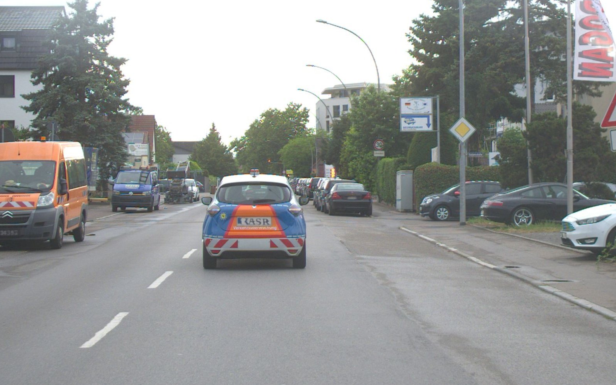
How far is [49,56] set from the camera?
73.1 meters

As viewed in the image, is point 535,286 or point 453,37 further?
point 453,37

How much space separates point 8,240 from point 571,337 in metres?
19.0

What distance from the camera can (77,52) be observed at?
2869 inches

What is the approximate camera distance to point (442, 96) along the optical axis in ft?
171

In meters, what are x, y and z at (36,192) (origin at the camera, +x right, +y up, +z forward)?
(-6.04, 0.00, 29.55)

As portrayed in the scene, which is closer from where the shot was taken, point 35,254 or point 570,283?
point 570,283

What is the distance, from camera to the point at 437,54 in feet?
196

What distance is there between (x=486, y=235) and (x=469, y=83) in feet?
71.5

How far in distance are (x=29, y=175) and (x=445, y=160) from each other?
77.5 feet

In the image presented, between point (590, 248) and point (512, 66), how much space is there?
1092 inches

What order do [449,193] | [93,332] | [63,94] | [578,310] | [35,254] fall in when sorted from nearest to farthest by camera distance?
[93,332]
[578,310]
[35,254]
[449,193]
[63,94]

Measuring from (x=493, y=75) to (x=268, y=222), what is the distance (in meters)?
32.7

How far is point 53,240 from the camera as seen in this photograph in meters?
29.6

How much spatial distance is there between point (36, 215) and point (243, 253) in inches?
380

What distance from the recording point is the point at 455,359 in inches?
440

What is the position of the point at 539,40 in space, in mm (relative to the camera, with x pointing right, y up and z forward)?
(9211, 5991, 53011)

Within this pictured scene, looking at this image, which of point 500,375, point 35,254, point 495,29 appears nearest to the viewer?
point 500,375

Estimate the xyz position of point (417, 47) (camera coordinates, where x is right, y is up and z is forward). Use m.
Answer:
(5.37, 7.01, 65.05)

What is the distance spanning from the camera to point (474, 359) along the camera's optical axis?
11.2 m

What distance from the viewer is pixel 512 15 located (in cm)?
5408

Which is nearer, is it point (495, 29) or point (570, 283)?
point (570, 283)

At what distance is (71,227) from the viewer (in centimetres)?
2974
